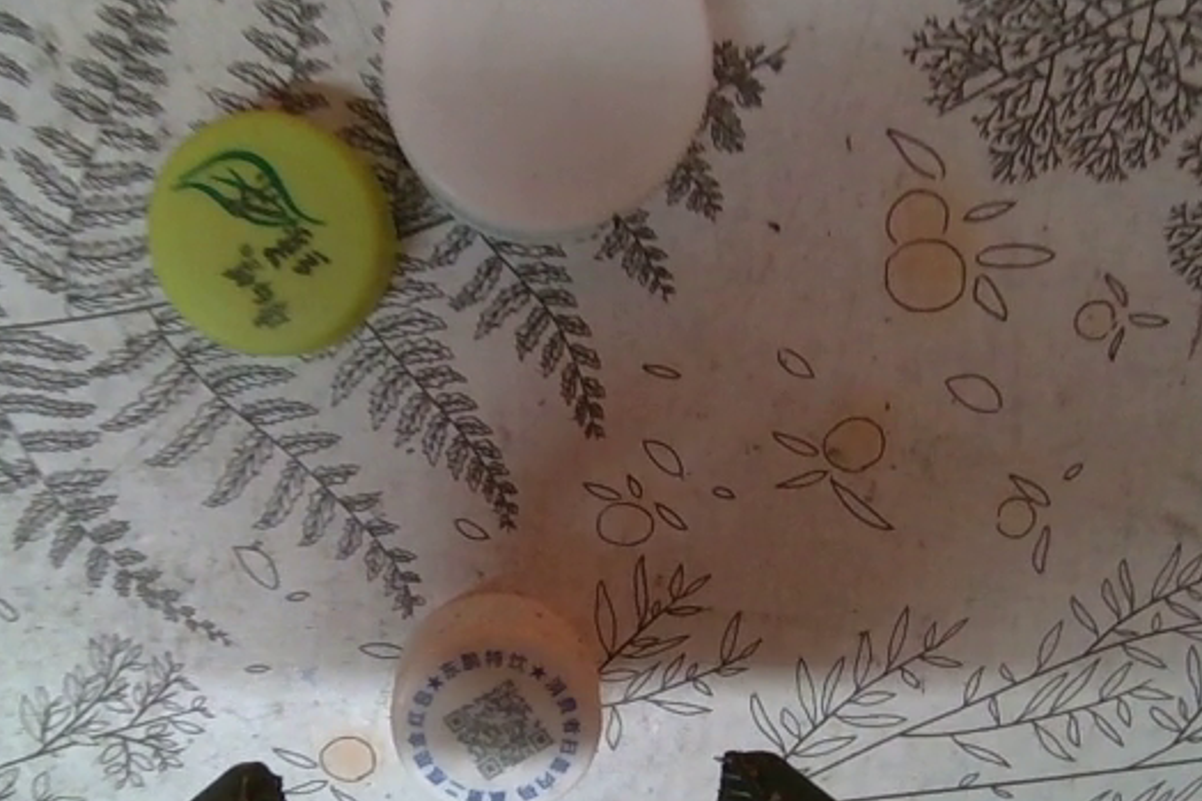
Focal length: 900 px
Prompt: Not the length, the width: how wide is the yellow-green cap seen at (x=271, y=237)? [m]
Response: 0.030 metres

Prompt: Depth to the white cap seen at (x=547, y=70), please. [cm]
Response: 10.6 centimetres

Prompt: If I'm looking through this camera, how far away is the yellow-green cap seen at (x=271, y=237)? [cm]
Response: 11.0 centimetres

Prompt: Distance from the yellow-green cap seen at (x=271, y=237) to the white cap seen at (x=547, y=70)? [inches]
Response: 1.5 inches

